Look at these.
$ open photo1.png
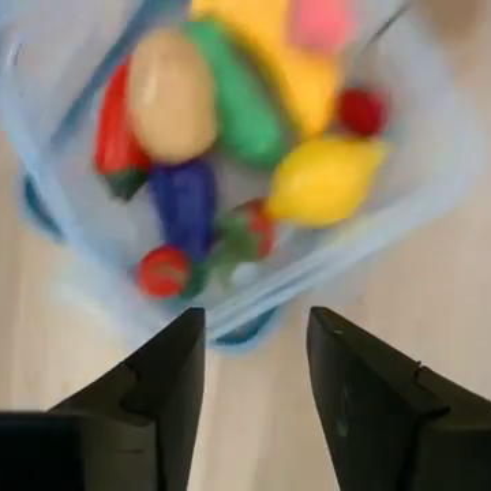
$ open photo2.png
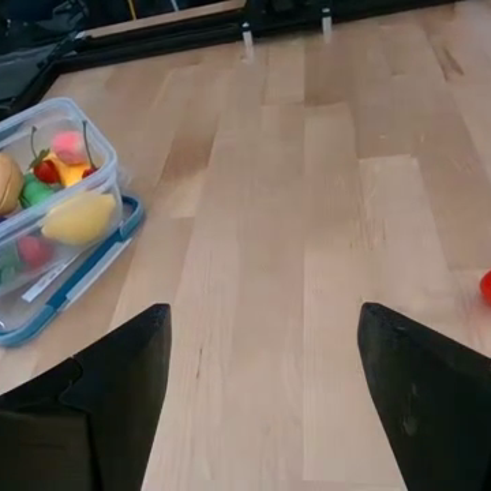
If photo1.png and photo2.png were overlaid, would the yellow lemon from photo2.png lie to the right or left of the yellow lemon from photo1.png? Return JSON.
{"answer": "left"}
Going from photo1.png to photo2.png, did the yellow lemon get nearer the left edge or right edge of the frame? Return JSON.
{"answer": "left edge"}
